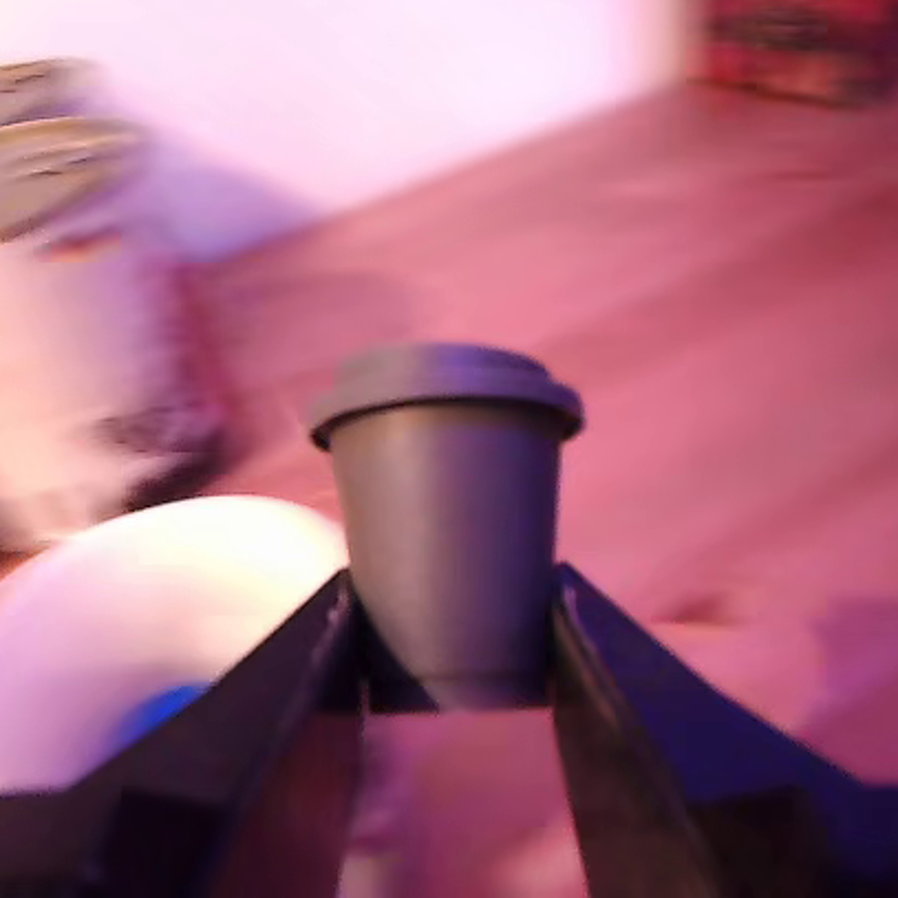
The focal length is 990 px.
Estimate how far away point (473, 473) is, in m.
0.108
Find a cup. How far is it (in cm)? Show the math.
Pixel: (440, 433)
Edges: (446, 345), (446, 707)
Span in pixels = 707 − 345 = 362 px
Actual span ≈ 3.9 cm
Distance from the camera = focal length × actual span / span in pixels = 990 × 3.9 / 362 = 10.7 cm
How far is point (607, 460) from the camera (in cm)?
33.4
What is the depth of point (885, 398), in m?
0.333
